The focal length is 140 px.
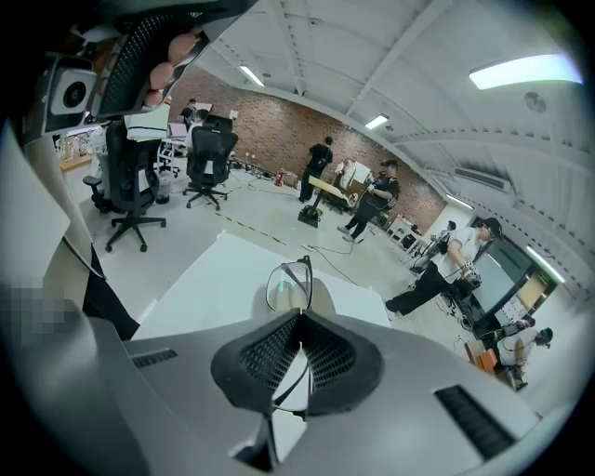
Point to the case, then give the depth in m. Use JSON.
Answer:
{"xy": [322, 296], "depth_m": 0.313}

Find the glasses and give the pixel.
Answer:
(287, 283)

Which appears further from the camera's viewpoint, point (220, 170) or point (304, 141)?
point (304, 141)

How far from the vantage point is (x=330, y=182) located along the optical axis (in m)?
4.290

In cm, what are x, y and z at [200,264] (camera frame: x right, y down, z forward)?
(-24.0, 5.5, 28.8)

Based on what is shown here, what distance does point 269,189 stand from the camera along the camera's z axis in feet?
10.353

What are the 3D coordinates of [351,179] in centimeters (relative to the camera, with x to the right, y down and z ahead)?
(145.8, -179.3, 377.0)

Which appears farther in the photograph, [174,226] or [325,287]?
[174,226]

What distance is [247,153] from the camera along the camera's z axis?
13.357 feet

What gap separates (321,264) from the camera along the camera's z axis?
1.796 metres

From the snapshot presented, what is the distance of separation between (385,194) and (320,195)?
1.105 metres

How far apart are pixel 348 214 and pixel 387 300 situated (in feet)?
10.142

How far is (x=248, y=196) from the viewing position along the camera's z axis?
2.434 metres

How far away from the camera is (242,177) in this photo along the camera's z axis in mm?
3163

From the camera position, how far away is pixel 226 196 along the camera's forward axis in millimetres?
1999

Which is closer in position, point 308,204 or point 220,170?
point 220,170

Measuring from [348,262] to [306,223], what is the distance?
1016mm

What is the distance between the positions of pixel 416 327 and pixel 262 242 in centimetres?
240.4

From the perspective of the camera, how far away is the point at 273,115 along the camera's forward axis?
347.0 cm
